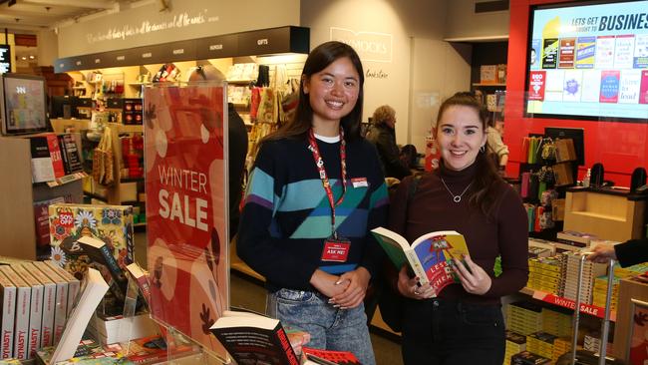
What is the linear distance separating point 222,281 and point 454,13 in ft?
26.5

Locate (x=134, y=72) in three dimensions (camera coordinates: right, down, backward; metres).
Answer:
(-3.64, -2.11, -11.46)

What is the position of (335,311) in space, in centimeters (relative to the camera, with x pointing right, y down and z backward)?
(4, 41, -189)

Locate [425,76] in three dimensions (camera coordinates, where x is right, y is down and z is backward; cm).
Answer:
(144, -151, -848)

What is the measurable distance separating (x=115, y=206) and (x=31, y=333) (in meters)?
0.60

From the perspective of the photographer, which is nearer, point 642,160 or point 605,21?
point 642,160

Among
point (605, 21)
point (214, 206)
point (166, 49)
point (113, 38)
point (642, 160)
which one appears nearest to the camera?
point (214, 206)

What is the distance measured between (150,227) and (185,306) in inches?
10.5

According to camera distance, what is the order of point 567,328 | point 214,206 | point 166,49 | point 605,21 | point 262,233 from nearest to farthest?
point 214,206 → point 262,233 → point 567,328 → point 605,21 → point 166,49

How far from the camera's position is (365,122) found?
7695 mm

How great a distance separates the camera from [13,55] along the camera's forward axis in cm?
1758

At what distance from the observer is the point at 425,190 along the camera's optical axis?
199 cm

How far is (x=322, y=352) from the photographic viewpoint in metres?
1.37

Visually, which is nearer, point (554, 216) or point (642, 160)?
point (554, 216)

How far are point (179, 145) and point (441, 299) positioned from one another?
3.27ft

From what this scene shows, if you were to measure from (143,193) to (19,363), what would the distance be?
259 inches

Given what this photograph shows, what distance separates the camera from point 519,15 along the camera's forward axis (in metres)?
7.83

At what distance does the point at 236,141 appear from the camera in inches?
155

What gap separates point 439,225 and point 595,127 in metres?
6.17

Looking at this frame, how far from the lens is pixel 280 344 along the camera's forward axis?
41.1 inches

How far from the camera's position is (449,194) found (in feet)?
6.38

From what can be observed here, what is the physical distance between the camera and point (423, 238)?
1717 millimetres
